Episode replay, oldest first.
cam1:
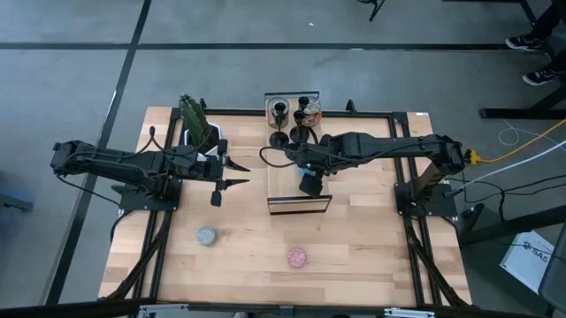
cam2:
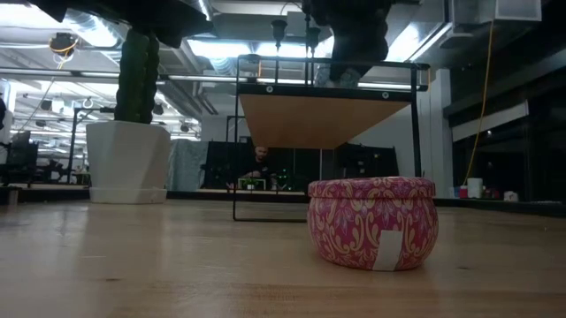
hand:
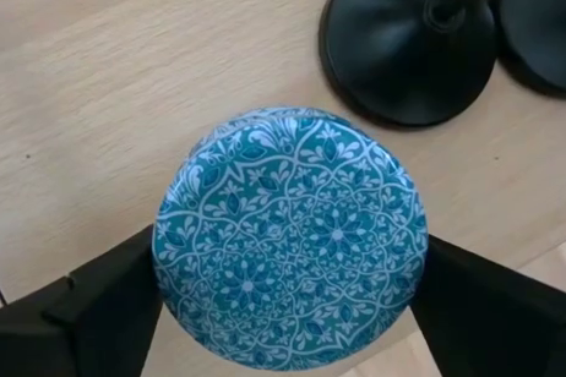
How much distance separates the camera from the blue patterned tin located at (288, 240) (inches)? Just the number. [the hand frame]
3.2
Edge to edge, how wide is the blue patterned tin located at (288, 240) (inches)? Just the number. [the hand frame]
2.2
